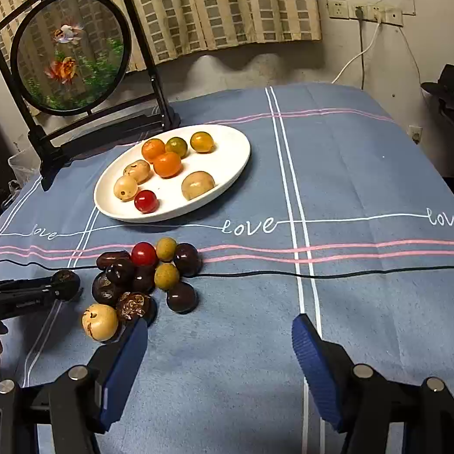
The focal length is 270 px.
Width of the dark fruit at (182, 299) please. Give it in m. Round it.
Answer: Around 0.03 m.
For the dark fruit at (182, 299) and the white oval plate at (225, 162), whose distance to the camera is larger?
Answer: The white oval plate.
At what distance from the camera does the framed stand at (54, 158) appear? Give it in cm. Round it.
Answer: Around 57 cm.
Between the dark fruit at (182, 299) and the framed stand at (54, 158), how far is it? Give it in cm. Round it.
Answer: Around 58 cm.
